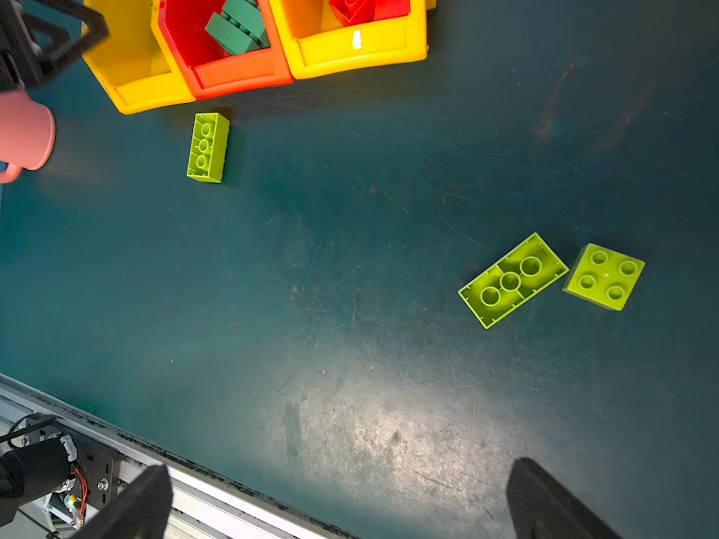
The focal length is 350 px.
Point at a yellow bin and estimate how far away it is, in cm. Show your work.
Pixel: (325, 48)
Opposite edges: (281, 39), (426, 39)
Span in pixels = 426 - 281 = 145 px
True span ~ 11.9 cm
Distance = focal length * true span / span in pixels = 350 * 11.9 / 145 = 28.7 cm
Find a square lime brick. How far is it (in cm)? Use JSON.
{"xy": [602, 279], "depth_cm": 22.5}
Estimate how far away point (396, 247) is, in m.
0.30
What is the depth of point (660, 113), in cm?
23.1
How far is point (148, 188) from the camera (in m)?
0.43
